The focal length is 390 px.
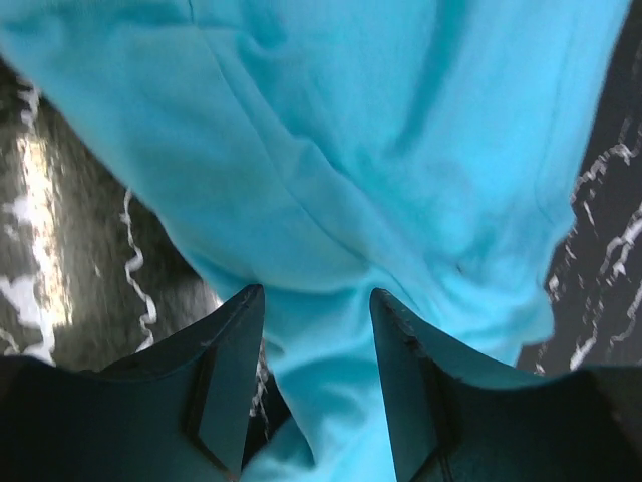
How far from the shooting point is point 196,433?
6.9cm

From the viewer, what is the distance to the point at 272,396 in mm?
190

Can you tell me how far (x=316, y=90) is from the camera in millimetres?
136

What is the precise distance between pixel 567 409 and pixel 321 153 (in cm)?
11.8

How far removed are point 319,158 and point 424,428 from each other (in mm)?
96

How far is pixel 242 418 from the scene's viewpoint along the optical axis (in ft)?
0.357

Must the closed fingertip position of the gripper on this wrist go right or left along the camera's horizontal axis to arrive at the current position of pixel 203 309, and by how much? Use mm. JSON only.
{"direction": "left", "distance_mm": 47}

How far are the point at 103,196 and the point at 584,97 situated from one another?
20.3cm

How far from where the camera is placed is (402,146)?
0.153 metres

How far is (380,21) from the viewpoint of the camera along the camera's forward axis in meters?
0.135

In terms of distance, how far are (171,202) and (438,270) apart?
0.112 m

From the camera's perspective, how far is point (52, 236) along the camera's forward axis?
130mm

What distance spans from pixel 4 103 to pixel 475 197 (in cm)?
17.0

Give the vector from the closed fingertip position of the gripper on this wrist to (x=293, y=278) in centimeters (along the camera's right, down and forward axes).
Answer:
(-0.9, -0.6, 0.3)

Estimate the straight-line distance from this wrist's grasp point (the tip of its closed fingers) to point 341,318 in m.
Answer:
0.020

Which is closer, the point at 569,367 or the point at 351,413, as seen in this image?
the point at 351,413

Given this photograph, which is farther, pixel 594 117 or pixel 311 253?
pixel 594 117

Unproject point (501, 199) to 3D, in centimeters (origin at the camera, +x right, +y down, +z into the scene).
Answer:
(8.0, -2.0, 17.6)

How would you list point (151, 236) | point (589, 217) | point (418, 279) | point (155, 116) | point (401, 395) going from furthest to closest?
point (589, 217) > point (418, 279) > point (151, 236) > point (155, 116) > point (401, 395)

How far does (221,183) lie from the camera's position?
13.3 cm

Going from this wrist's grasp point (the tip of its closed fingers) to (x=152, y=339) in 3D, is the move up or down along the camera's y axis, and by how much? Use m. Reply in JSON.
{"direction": "down", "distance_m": 0.019}

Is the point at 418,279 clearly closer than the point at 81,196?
No

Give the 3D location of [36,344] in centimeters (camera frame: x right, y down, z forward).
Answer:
(-10.5, 3.7, 14.2)

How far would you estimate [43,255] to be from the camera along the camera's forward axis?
0.430 feet

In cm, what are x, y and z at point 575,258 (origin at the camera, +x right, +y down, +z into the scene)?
(15.1, 0.8, 23.1)

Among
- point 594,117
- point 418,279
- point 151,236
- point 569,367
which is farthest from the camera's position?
point 569,367

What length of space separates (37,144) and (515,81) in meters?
0.174
